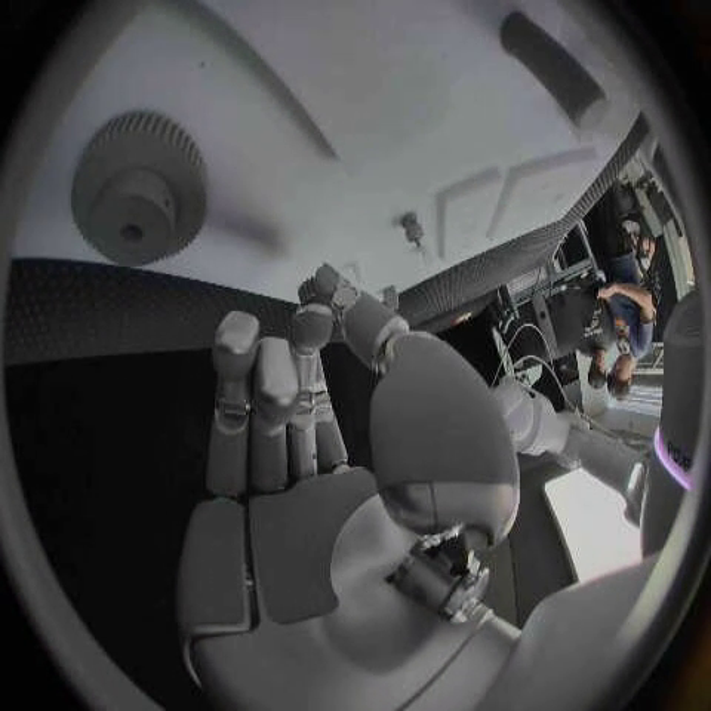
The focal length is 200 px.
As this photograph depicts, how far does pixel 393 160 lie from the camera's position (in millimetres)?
86

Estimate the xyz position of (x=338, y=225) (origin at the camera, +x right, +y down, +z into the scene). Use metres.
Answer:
(-0.008, -0.070, 0.126)

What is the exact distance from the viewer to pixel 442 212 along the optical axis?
0.13 meters

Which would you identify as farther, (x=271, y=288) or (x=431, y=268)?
(x=431, y=268)

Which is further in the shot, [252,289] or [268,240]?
[252,289]

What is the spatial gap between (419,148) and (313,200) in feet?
0.21

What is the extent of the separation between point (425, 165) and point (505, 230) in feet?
0.61

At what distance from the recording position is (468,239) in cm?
18.8

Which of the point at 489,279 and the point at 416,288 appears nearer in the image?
the point at 416,288

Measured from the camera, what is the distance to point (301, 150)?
69mm

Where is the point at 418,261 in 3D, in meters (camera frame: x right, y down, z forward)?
(0.081, -0.088, 0.219)

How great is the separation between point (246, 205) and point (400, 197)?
95 millimetres

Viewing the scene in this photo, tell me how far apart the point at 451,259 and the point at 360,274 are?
13.5 cm

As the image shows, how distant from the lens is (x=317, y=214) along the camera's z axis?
4.34 inches

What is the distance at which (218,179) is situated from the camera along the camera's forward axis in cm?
6.4

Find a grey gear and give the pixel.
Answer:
(137,184)

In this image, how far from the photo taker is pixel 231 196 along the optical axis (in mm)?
75

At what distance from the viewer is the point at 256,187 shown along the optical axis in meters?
0.08
